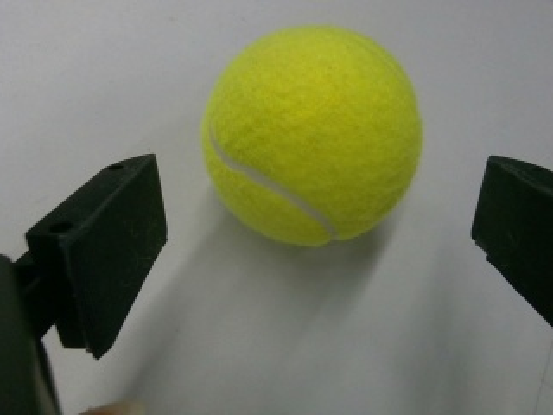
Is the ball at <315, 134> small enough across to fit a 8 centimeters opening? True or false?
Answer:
True.
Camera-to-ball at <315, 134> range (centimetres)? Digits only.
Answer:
9.0
